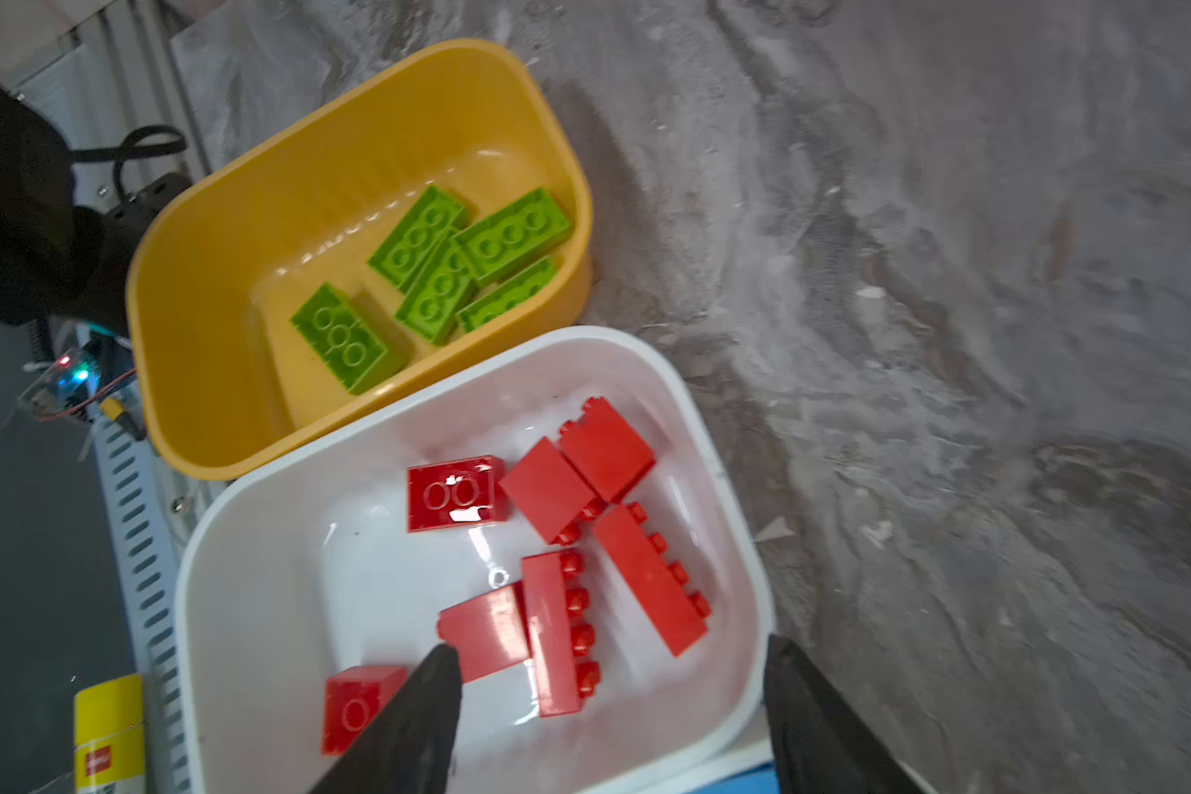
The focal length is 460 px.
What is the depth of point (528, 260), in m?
0.272
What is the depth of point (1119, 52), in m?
0.258
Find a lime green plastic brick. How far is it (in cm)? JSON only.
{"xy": [345, 342], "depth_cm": 26.9}
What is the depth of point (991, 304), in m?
0.239
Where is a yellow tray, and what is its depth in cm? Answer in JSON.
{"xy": [281, 225], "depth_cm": 29.5}
